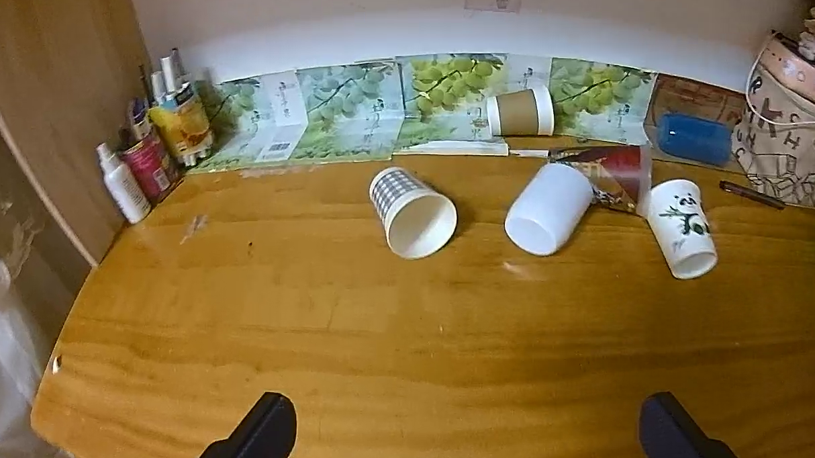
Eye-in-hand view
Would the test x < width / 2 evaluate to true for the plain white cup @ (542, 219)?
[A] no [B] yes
A

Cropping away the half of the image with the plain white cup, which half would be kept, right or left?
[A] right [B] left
B

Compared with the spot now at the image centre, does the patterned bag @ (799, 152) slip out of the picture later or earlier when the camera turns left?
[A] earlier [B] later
A

